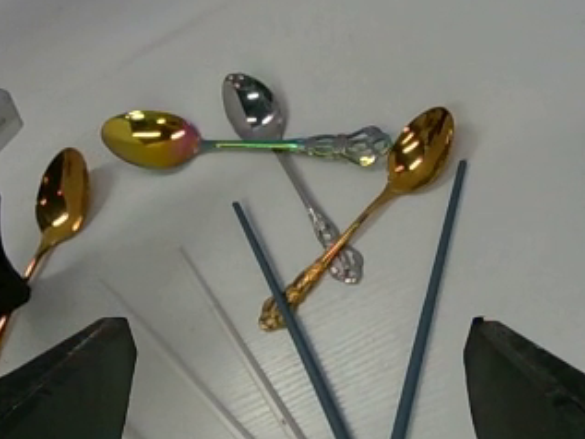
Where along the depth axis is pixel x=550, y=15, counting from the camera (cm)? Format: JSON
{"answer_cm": 42.9}
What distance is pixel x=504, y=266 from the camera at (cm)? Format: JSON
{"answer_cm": 38.5}
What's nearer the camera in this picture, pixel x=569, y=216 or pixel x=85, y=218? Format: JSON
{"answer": "pixel x=569, y=216"}
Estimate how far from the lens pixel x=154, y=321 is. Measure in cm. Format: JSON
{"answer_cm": 45.7}
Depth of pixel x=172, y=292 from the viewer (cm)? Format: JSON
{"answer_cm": 46.0}
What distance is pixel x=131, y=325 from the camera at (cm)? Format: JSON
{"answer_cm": 46.3}
